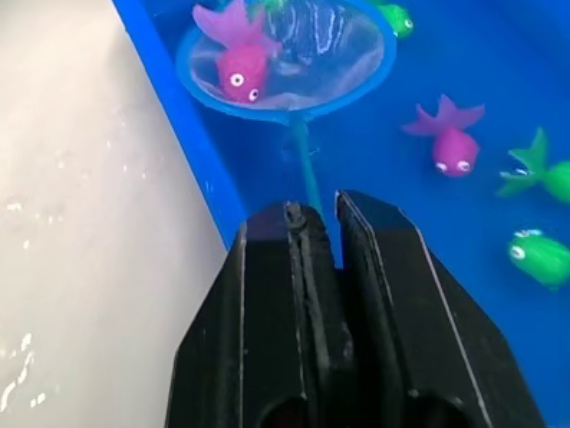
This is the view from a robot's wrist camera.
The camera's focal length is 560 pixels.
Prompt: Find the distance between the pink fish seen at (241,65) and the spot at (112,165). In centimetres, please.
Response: 10.1

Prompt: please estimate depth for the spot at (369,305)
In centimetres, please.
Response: 6.7

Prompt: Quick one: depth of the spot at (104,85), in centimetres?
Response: 29.0

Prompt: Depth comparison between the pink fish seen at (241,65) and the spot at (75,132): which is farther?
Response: spot at (75,132)

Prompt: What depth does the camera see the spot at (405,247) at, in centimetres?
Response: 7.1

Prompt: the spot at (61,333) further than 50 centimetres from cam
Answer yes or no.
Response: No

